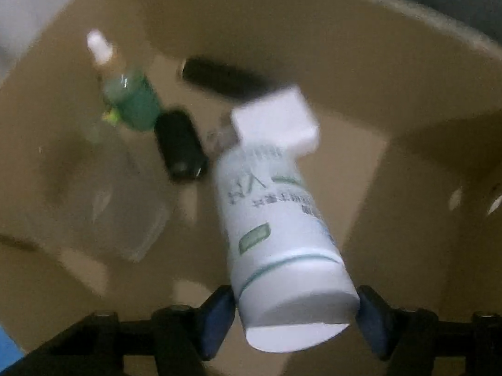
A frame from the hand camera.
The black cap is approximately 0.030 m in width.
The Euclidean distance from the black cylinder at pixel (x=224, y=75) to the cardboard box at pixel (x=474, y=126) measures 0.189 m.
